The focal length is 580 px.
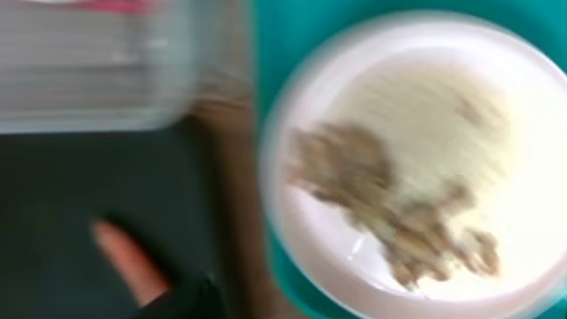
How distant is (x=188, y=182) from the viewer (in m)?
0.378

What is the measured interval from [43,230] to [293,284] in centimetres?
16.9

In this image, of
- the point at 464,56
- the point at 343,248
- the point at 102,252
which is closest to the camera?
the point at 464,56

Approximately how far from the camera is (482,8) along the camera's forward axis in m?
0.292

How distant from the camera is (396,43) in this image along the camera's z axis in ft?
0.989

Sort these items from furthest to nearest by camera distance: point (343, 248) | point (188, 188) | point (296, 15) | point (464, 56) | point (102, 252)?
point (102, 252), point (188, 188), point (343, 248), point (296, 15), point (464, 56)

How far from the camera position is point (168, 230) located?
39.3cm

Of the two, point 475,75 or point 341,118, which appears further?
point 341,118

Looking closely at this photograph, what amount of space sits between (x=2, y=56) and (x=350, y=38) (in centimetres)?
21.6

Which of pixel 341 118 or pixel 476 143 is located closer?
pixel 476 143

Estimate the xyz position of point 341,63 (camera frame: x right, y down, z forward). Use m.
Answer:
(0.032, -0.053, 0.316)

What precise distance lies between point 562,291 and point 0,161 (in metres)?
0.359

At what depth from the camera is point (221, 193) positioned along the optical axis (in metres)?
0.374

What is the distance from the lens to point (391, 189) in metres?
0.324

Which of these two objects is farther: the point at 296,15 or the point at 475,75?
the point at 296,15

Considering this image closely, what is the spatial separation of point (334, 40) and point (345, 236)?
0.117 metres

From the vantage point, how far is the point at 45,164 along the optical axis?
401 mm

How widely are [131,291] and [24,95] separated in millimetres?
141

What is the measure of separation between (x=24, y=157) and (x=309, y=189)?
18.6 cm

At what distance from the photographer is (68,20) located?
363 mm

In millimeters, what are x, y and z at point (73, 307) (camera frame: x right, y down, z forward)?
(-136, 97, 431)

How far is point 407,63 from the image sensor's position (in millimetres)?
305

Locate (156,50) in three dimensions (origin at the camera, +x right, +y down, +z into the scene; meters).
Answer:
(-0.072, -0.064, 0.353)
